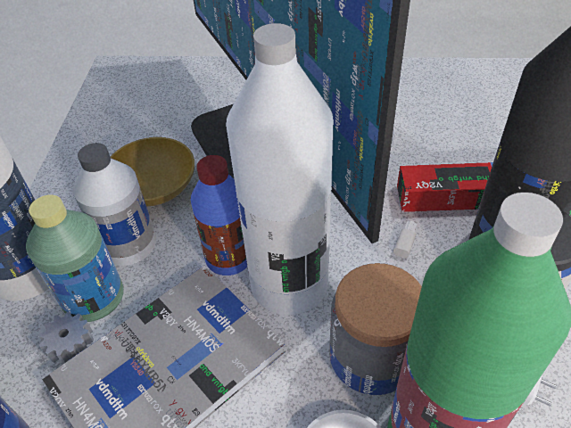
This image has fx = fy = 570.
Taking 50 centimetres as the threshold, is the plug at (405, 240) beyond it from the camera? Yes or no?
yes
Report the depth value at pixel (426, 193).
68.1 centimetres
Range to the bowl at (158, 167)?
77.0 centimetres
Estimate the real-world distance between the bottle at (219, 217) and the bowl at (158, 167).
23.0 centimetres
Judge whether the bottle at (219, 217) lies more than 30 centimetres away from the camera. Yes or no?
yes
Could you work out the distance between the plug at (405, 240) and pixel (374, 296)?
17.5 centimetres
